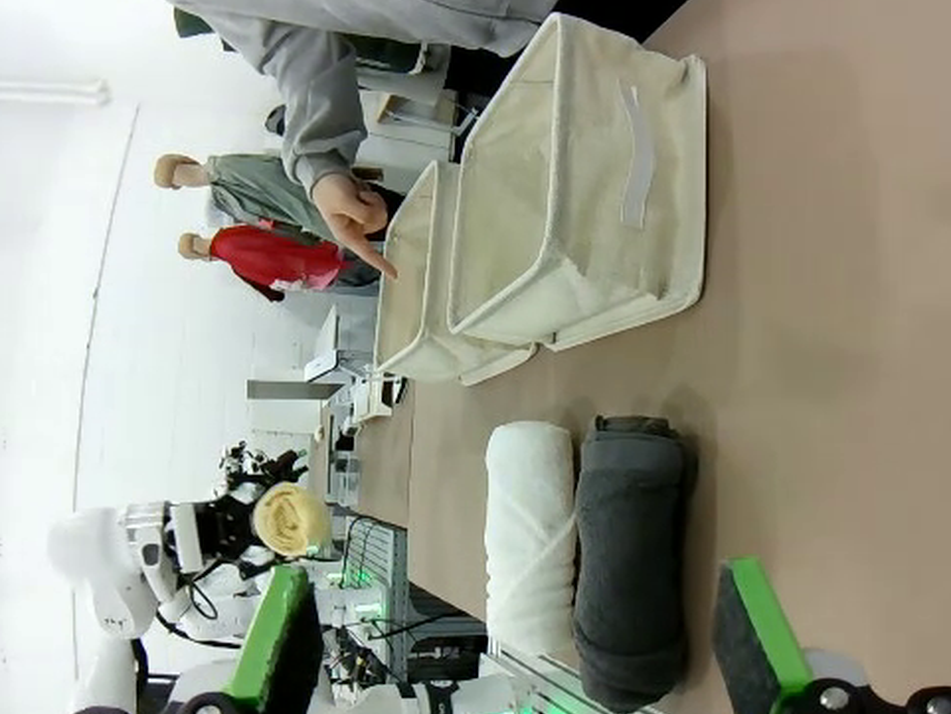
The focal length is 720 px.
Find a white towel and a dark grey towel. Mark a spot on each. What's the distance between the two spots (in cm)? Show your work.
White towel: pixel (530, 527), depth ≈ 64.0 cm
Dark grey towel: pixel (635, 463), depth ≈ 48.6 cm
Offset across the image ≈ 10.1 cm
Depth offset = 64.0 − 48.6 = 15.4 cm
Distance = √(offset across the image² + depth offset²) = √(10.1² + 15.4²) = 18.4 cm
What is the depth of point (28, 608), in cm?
424.9
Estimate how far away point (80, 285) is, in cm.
481.2
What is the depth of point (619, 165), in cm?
50.3
